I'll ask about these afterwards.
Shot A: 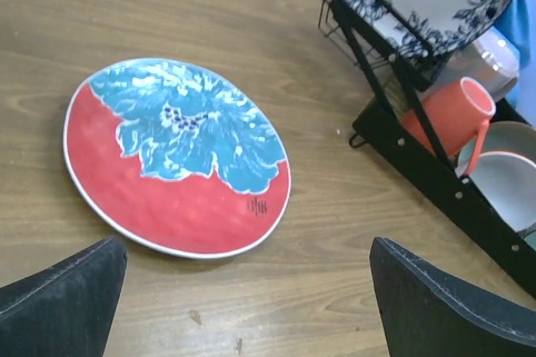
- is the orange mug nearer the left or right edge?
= right
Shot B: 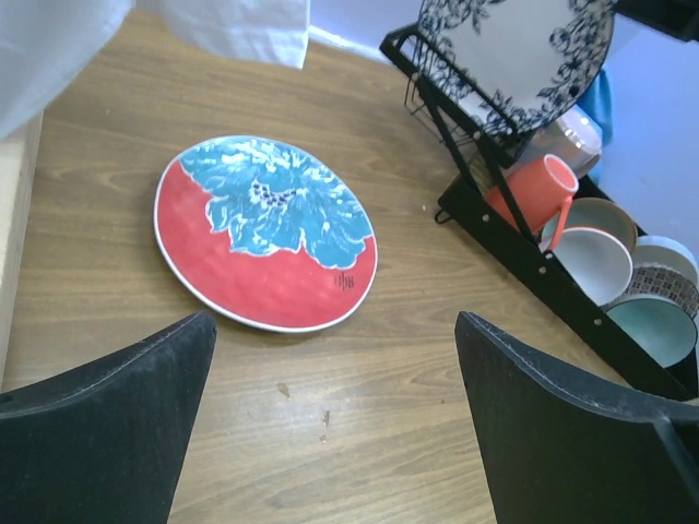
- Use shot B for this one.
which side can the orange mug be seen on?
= right
